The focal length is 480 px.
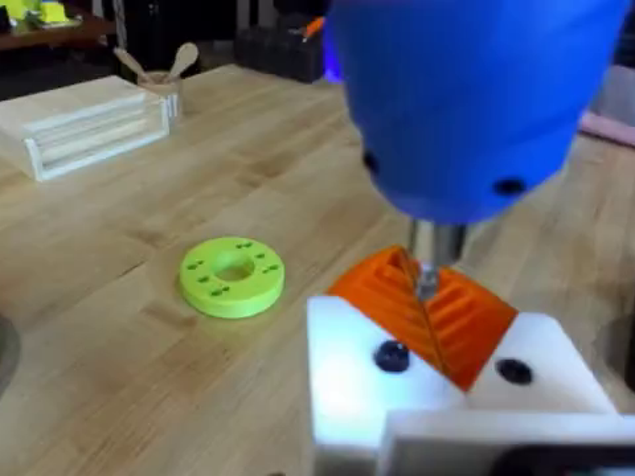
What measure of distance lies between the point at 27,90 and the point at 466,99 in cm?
326.6

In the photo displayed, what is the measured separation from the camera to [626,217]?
61.1cm

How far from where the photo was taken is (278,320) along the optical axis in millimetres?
397

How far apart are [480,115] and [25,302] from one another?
0.410 metres

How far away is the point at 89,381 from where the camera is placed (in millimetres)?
327

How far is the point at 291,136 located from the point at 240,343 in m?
0.401

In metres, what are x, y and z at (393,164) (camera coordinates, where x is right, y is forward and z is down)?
(0.014, 0.088, -0.013)

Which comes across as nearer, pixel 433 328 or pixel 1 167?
pixel 433 328

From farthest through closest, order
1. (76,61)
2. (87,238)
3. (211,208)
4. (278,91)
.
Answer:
(76,61) → (278,91) → (211,208) → (87,238)

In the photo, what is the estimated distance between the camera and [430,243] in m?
0.103

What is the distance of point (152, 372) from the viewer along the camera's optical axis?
34.0 centimetres

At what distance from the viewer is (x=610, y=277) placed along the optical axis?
506mm

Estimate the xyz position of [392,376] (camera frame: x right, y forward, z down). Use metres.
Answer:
(0.017, 0.112, 0.032)

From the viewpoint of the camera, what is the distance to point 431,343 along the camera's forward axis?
0.125 meters

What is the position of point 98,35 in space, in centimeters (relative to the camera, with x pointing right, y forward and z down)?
(-66.9, 143.3, -62.1)

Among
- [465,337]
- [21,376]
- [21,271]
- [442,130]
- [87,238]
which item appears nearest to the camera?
[442,130]

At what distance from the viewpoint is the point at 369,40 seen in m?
0.077

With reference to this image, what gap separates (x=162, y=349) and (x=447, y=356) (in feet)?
0.935

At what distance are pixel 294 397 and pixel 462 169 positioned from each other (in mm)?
287

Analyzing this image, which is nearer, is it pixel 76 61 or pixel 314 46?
pixel 314 46

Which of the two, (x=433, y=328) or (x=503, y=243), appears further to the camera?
(x=503, y=243)

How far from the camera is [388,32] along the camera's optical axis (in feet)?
0.242

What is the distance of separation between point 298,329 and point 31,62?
11.598 ft
